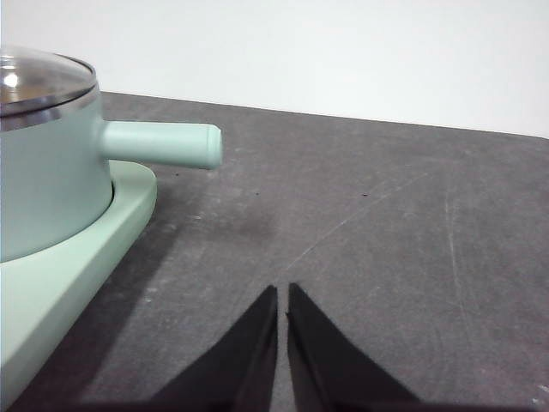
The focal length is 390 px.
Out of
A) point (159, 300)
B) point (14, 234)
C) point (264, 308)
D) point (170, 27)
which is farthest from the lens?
point (170, 27)

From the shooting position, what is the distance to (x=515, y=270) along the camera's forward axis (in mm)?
358

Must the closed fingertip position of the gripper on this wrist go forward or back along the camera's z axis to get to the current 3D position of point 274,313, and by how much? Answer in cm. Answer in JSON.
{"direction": "back", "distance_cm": 2.0}

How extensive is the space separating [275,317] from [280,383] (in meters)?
0.159

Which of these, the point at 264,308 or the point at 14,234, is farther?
the point at 14,234

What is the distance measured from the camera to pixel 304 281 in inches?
12.74

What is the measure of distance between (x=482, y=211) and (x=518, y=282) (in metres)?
0.126

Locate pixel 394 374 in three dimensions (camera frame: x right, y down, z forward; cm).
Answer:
(7.3, 11.1, 25.3)

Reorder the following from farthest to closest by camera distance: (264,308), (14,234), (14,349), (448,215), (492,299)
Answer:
(448,215) → (492,299) → (14,234) → (14,349) → (264,308)

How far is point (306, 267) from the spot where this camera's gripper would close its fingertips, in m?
0.220

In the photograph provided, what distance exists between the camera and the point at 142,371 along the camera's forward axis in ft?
0.793

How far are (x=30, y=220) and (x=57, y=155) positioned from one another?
42 mm

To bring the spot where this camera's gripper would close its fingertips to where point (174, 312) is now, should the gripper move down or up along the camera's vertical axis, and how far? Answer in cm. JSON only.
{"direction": "down", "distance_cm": 4.9}

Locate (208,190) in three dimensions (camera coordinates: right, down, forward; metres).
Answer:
(-0.084, -0.016, 0.442)

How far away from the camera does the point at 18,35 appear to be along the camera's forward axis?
2.295 ft

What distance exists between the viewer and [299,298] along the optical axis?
0.360 feet

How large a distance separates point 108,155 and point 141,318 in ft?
0.384

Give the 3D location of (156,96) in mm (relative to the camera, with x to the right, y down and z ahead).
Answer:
(-235, -204, 732)

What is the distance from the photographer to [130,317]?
278mm

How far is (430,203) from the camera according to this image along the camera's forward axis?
456 millimetres

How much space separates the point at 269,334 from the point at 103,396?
18.2cm

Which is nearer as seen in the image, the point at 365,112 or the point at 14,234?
the point at 14,234

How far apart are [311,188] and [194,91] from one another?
375 mm

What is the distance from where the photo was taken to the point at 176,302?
293mm

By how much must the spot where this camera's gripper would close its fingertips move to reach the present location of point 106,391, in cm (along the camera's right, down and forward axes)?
(-10.3, 8.0, 10.5)

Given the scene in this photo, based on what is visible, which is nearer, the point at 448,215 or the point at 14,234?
the point at 14,234

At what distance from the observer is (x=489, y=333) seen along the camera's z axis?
11.39 inches
